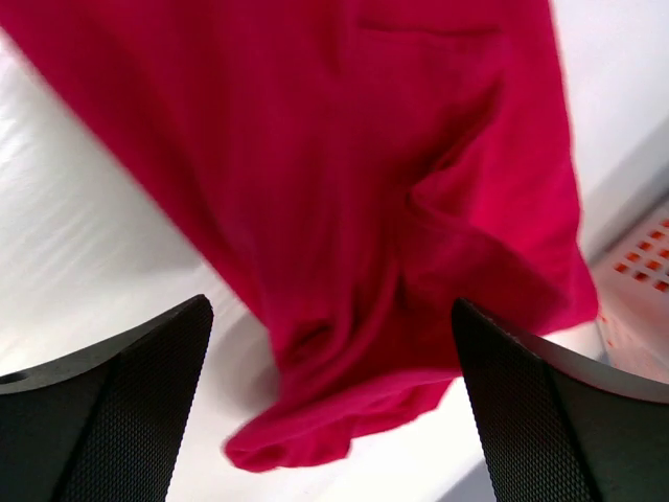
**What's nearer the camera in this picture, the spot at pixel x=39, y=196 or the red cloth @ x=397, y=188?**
the spot at pixel x=39, y=196

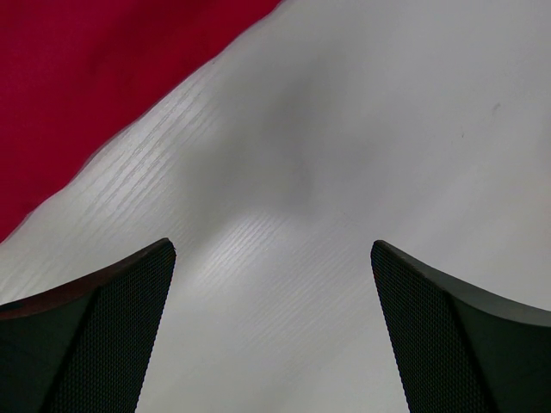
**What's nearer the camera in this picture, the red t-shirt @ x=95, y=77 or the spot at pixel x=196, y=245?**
the red t-shirt @ x=95, y=77

